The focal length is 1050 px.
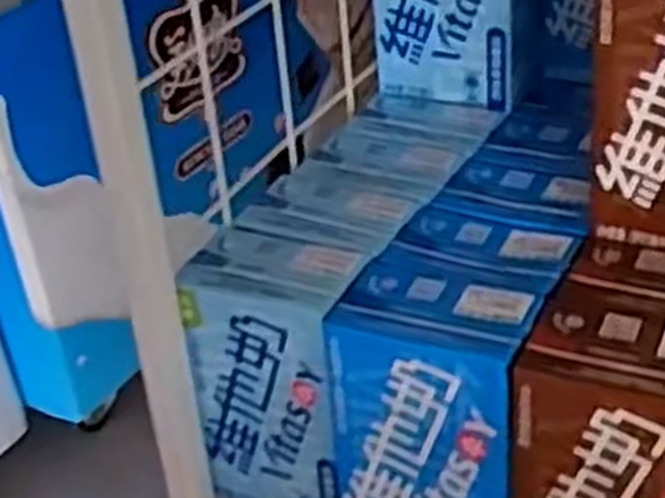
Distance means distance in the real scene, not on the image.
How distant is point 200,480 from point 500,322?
152 mm

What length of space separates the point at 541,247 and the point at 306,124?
12.2cm

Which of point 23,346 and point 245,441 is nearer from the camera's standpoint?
point 245,441

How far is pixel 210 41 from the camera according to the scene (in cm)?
37.4

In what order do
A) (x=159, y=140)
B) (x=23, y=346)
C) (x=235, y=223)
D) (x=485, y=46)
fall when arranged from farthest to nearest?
(x=23, y=346) → (x=485, y=46) → (x=235, y=223) → (x=159, y=140)

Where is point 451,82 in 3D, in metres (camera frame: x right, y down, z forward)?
(0.053, -0.075, 0.474)

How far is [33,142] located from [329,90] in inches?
38.93

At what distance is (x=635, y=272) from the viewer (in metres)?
0.361

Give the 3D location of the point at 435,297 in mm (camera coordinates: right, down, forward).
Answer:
(35, 16, 357)

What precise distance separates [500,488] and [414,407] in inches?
1.51

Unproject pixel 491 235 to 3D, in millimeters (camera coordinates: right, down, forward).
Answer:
(58, -5, 391)

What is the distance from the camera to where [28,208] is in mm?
1391

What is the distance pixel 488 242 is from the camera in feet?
1.273

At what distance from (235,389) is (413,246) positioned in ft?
0.277

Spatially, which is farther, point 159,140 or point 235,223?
point 235,223

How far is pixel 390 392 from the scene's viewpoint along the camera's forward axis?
351 millimetres

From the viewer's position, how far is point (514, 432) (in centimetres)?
33.4

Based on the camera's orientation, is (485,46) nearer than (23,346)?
Yes

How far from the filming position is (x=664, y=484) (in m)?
0.318

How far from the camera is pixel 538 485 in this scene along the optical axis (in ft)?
1.118

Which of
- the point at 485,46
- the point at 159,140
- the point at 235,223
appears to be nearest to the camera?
the point at 159,140

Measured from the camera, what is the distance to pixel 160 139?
36.0 centimetres

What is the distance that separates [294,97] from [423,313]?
131 millimetres
